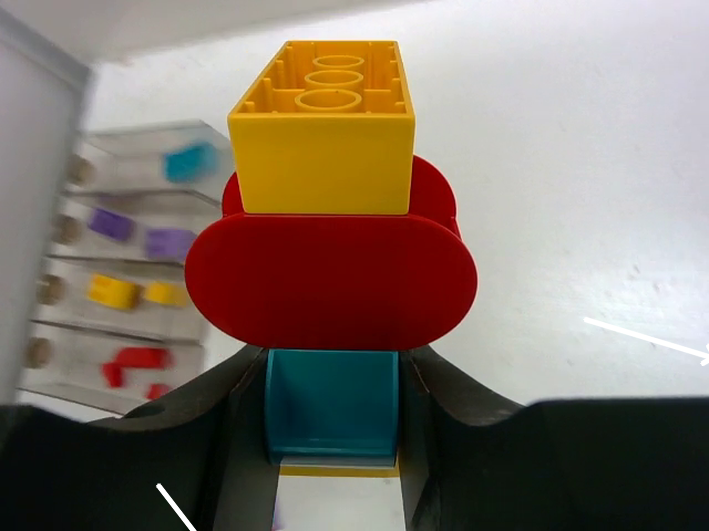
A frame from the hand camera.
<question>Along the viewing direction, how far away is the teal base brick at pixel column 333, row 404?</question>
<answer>around 10.7 centimetres</answer>
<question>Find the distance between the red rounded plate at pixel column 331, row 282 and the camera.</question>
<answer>around 8.6 centimetres</answer>
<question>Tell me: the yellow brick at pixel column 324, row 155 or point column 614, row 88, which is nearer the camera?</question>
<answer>the yellow brick at pixel column 324, row 155</answer>
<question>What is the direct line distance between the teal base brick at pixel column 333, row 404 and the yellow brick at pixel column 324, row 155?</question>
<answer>around 6.2 centimetres</answer>
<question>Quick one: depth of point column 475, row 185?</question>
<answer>around 40.4 centimetres</answer>
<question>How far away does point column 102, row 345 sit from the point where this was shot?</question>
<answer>around 54.0 centimetres</answer>
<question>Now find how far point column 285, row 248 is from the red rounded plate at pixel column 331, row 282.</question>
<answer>around 1.1 centimetres</answer>
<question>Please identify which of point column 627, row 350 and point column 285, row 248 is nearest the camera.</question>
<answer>point column 285, row 248</answer>
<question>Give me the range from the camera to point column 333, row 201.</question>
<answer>around 7.9 centimetres</answer>
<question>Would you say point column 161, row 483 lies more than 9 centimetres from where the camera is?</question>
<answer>no</answer>
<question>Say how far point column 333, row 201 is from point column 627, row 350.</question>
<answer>around 33.9 centimetres</answer>
